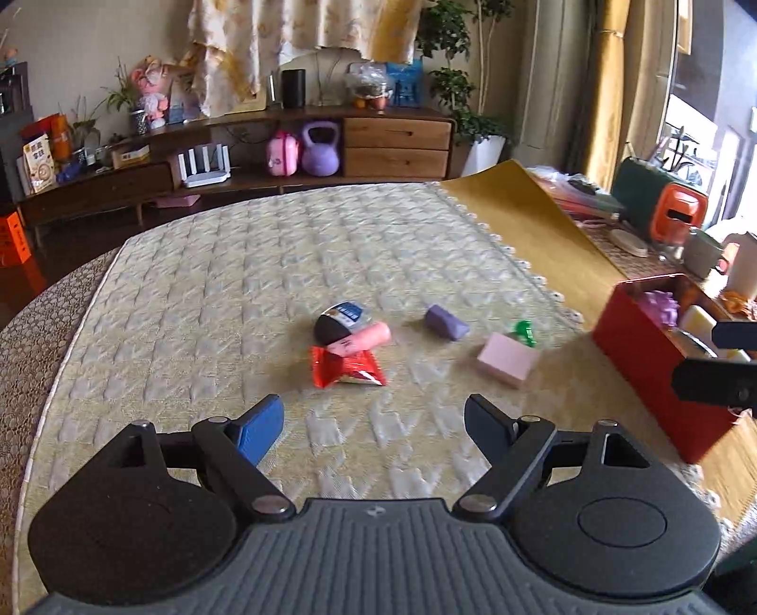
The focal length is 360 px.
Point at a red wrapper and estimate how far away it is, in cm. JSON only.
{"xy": [358, 368], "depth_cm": 25.4}
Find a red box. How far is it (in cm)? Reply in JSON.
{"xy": [642, 353], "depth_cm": 24.9}
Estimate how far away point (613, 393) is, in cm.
25.8
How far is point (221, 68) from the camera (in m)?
1.292
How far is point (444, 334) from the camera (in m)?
0.303
